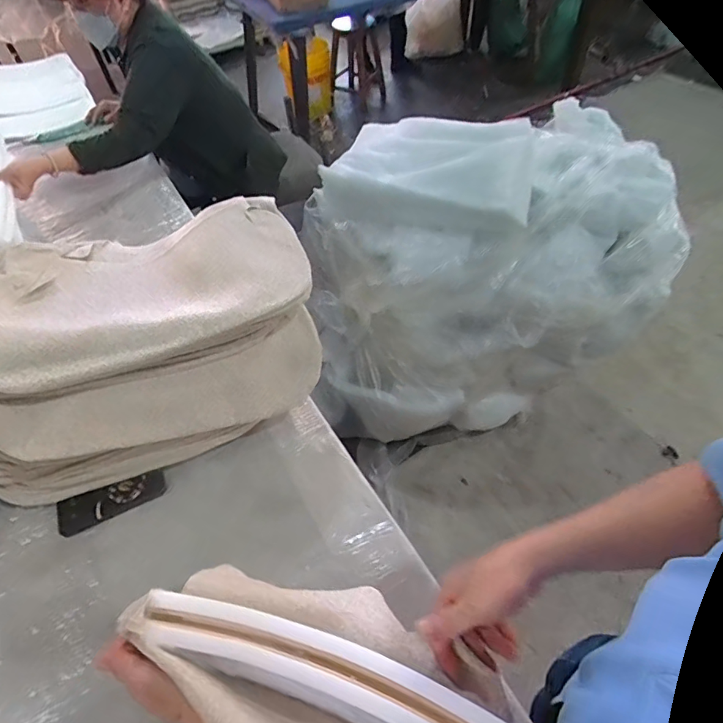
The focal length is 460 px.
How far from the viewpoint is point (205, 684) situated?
16.98 inches

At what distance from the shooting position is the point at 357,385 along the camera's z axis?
56.76 inches

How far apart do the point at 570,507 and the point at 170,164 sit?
168.9 centimetres

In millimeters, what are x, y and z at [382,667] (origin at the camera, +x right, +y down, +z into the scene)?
(20, 288, 437)

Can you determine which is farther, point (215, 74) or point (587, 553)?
point (215, 74)

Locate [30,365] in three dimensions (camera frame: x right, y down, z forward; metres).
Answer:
(-0.414, 0.005, 0.578)

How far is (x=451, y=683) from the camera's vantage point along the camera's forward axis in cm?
45.3

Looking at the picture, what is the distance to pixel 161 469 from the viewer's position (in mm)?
766

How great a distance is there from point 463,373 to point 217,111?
1.119 metres

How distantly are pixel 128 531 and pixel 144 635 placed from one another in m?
0.307

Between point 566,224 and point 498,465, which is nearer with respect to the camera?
point 566,224

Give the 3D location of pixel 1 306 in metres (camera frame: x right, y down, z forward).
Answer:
(-0.481, -0.074, 0.619)

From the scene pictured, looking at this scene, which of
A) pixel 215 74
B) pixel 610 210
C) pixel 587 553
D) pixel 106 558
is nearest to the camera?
pixel 587 553

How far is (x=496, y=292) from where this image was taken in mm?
1258

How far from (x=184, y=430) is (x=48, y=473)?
0.703ft

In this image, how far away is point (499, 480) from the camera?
1.498 m

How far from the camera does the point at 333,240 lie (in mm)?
1443

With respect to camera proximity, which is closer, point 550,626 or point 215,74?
point 550,626

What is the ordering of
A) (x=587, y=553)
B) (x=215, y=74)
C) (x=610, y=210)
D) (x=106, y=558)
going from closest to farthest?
(x=587, y=553) → (x=106, y=558) → (x=610, y=210) → (x=215, y=74)

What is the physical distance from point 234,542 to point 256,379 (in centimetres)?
25.0

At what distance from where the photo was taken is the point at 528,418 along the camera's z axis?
1.528 m

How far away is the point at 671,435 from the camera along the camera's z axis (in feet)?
5.006

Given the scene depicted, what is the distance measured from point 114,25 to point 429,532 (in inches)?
66.38
